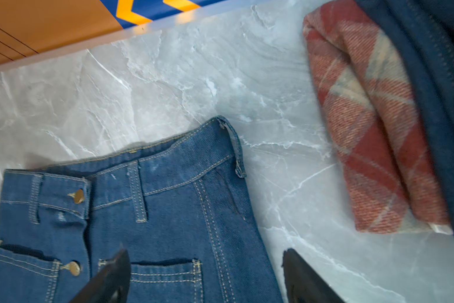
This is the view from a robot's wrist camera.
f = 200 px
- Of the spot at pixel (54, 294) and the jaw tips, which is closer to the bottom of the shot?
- The spot at pixel (54, 294).
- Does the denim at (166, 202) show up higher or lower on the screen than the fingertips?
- Higher.
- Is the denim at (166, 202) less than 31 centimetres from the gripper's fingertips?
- Yes.
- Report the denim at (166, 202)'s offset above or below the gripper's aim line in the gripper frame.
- Down by 6.3 centimetres.
